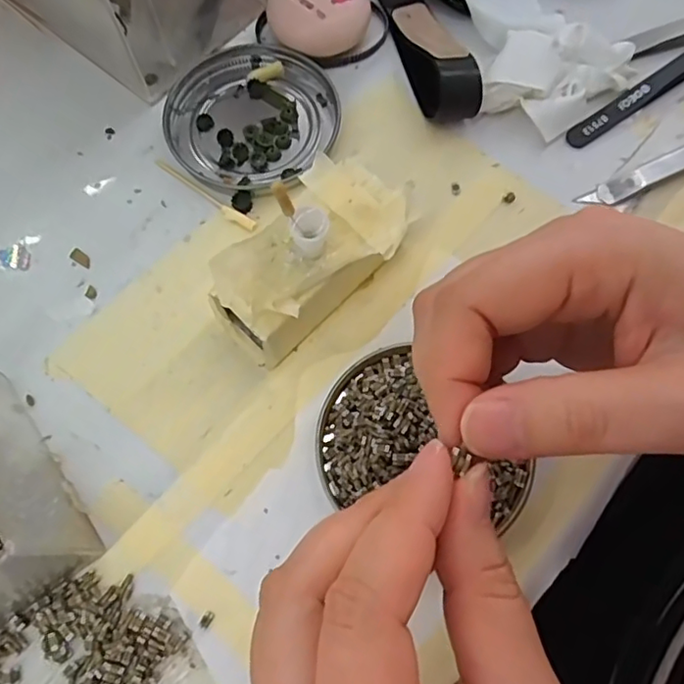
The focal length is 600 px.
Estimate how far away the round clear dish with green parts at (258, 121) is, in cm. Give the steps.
Opposite edges: (162, 119), (341, 119)
Physical size ≈ 8.4 cm
Apparent size = 341 - 162 = 179 px
Depth = focal length · physical size / apparent size = 600 · 8.4 / 179 = 28.2 cm
